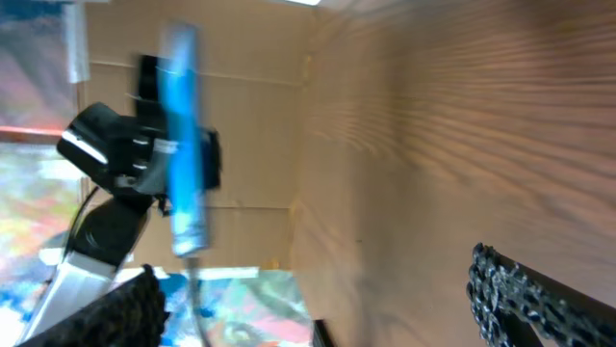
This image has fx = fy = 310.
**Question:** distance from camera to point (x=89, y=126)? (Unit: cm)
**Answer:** About 30.4cm from the camera.

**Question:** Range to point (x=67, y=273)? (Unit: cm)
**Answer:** Somewhere near 33.2cm.

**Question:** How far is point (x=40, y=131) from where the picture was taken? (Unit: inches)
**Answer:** Roughly 32.2in.

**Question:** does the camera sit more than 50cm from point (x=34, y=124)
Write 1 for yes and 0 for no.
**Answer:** 1

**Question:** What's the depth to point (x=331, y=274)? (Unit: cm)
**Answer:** Roughly 62.5cm.

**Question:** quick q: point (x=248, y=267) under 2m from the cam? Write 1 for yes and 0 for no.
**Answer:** 1

